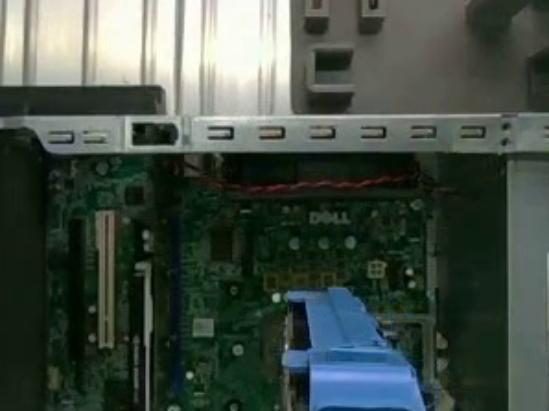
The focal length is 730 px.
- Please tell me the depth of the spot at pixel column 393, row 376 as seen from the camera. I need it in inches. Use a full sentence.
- Measured from the camera, the spot at pixel column 393, row 376 is 5.0 inches away.
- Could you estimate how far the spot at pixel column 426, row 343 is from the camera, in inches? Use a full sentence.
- The spot at pixel column 426, row 343 appears at a camera distance of 17.7 inches.
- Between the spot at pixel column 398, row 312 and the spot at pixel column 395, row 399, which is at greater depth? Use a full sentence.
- Seen from the camera, of the spot at pixel column 398, row 312 and the spot at pixel column 395, row 399 the further one is the spot at pixel column 398, row 312.
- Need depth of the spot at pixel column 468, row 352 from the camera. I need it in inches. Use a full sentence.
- The depth of the spot at pixel column 468, row 352 is 15.7 inches.
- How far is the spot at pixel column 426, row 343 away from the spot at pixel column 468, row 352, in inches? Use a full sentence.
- The spot at pixel column 468, row 352 lies at a distance from the spot at pixel column 426, row 343 of about 2.1 inches.
